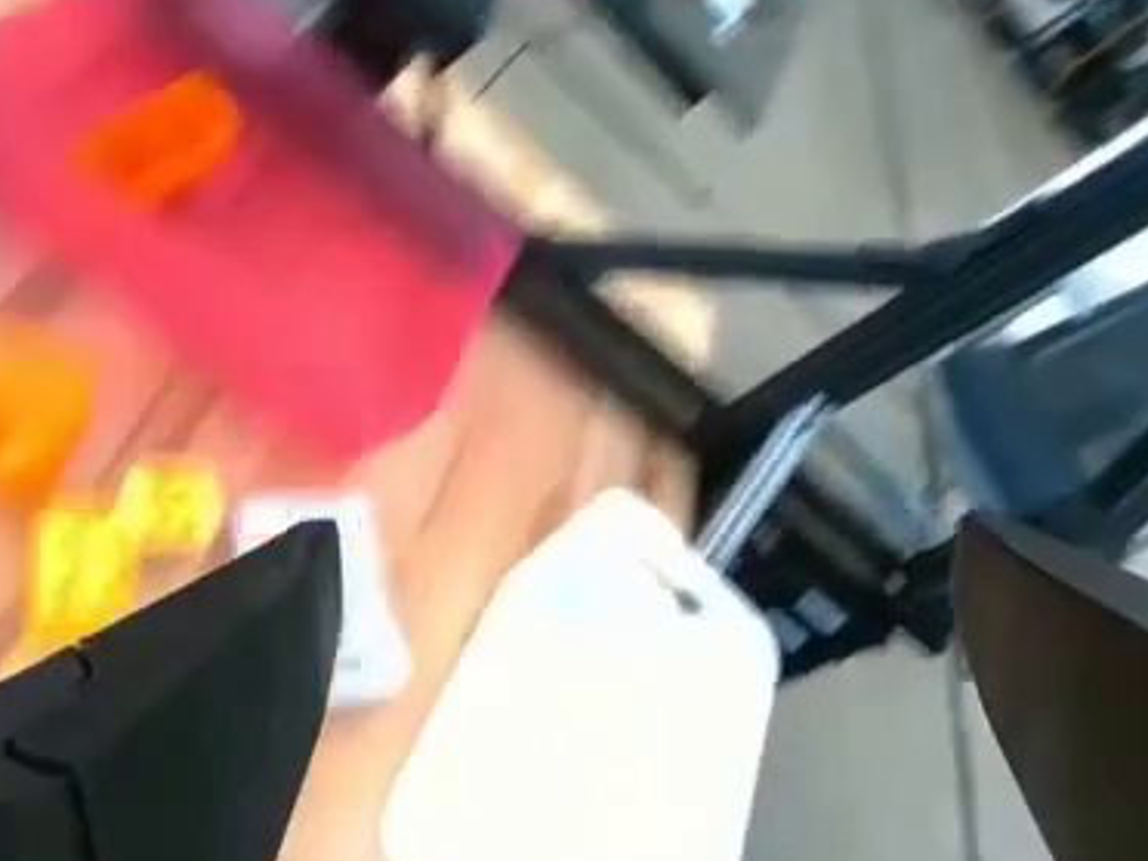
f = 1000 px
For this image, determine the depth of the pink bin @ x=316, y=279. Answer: about 22.1 inches
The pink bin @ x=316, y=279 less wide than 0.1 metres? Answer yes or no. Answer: no
